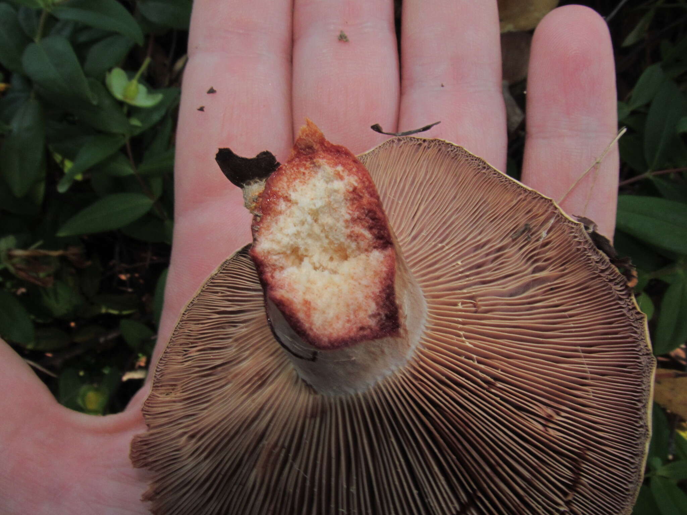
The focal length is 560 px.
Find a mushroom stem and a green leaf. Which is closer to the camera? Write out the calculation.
Mushroom stem: at (329, 266), depth ~ 8.4 cm
Green leaf: at (107, 214), depth ~ 14.2 cm
Depths: 8.4 < 14.2
Closer: mushroom stem
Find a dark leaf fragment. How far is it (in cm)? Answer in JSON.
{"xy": [610, 251], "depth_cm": 10.0}
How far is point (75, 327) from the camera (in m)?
0.169
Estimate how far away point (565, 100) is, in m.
0.135
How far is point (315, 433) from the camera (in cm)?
9.5
